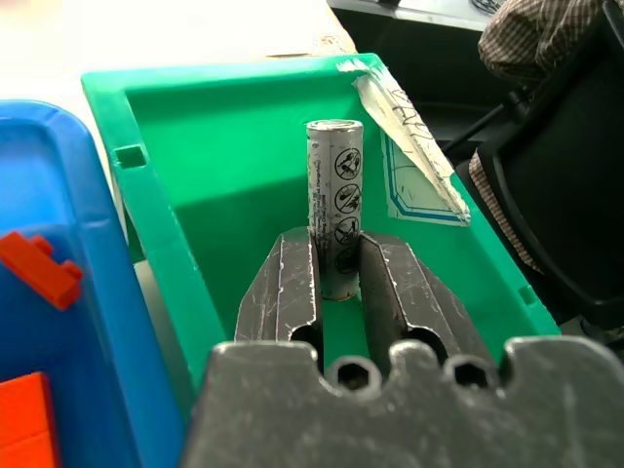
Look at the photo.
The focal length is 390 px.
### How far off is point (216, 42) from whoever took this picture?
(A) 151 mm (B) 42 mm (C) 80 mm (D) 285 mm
(D) 285 mm

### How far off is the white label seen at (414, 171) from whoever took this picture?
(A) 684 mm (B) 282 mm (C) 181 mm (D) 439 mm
(C) 181 mm

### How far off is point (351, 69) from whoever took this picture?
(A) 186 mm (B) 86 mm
(A) 186 mm

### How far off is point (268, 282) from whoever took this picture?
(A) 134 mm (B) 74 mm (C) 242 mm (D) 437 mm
(B) 74 mm

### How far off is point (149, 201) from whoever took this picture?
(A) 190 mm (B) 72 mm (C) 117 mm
(C) 117 mm

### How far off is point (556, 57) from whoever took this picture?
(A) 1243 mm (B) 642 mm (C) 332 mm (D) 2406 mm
(B) 642 mm

